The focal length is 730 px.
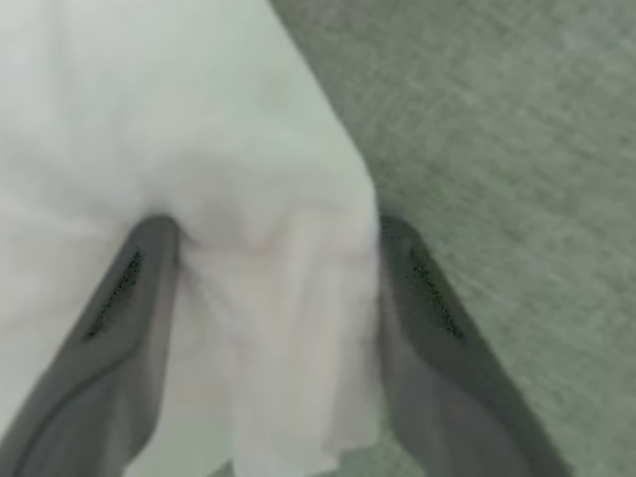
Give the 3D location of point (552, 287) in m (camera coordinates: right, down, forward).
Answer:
(0.030, 0.006, 0.094)

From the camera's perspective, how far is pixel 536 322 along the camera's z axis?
9.7 centimetres

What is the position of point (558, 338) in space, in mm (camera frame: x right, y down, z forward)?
(31, 13, 98)

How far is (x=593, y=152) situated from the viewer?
0.09 m

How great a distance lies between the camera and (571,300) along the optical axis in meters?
0.10

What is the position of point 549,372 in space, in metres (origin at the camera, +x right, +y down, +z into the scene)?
(0.031, 0.018, 0.101)

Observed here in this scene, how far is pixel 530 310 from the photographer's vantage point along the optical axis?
0.315ft

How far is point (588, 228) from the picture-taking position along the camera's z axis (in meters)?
0.09

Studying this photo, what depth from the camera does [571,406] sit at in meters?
0.10

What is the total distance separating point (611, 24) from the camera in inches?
3.07

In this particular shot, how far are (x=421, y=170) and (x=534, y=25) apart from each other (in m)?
0.02

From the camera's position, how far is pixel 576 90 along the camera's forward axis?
0.08 meters

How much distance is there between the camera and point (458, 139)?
0.280 ft
